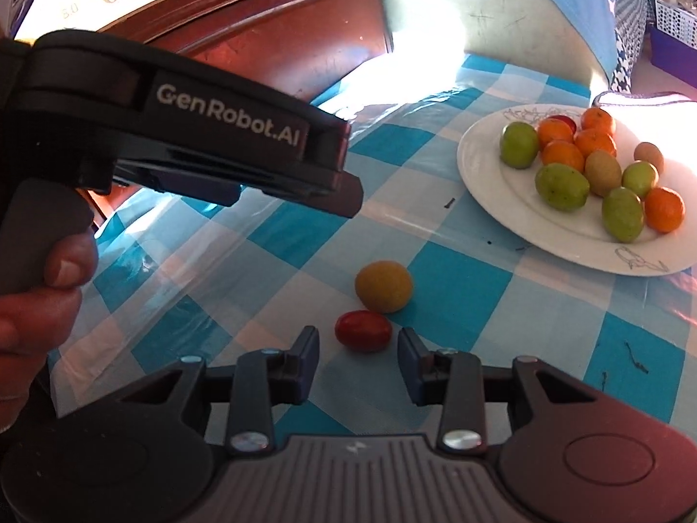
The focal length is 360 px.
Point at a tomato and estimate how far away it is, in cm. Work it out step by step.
Location: (366, 332)
Endpoints: (334, 331), (391, 331)
Size in the image = 391 - 334 = 57 px
Real size ~ 2.7 cm
Distance from the camera = focal length * real size / size in the image = 360 * 2.7 / 57 = 17.1 cm
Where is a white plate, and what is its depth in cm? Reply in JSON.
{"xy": [577, 235], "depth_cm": 17.9}
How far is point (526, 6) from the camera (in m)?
0.316
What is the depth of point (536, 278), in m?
0.178
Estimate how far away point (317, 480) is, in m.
0.048
